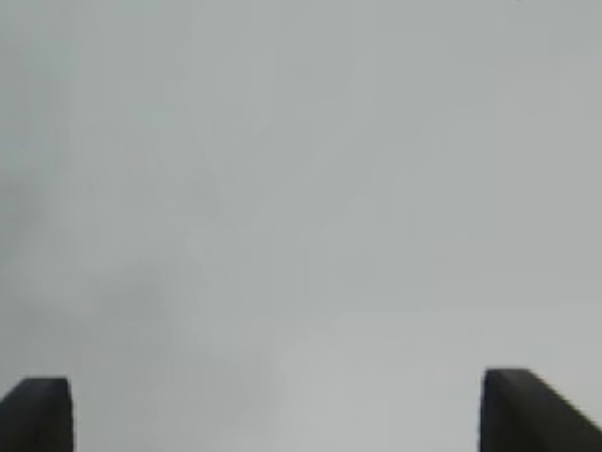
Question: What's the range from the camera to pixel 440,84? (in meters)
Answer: 0.428 m

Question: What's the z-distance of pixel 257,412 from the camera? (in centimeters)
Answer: 33.6 cm

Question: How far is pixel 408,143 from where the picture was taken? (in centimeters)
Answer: 40.7 cm

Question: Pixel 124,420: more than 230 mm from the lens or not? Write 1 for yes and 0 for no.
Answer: 1

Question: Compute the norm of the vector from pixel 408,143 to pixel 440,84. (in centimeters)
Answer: 3.8 cm

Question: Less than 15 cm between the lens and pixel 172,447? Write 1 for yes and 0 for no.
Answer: 0

